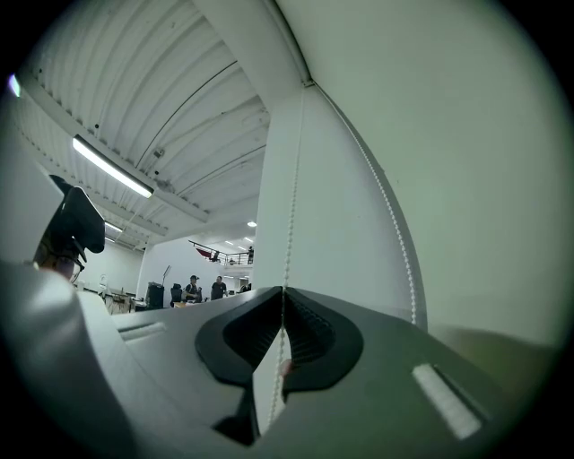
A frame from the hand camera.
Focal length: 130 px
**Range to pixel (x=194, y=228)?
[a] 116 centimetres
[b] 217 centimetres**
[b]

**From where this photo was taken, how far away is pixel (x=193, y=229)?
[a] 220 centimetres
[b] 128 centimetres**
[a]

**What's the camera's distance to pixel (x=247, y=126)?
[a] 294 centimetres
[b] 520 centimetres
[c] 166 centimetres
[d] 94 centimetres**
[d]

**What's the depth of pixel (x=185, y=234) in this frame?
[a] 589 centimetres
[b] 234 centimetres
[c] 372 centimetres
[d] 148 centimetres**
[b]

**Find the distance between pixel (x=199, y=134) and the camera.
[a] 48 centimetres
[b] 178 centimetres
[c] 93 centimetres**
[c]

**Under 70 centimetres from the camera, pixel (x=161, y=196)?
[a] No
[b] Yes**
[a]

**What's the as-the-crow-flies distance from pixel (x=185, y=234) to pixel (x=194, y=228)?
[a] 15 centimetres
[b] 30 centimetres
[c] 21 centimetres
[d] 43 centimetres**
[d]

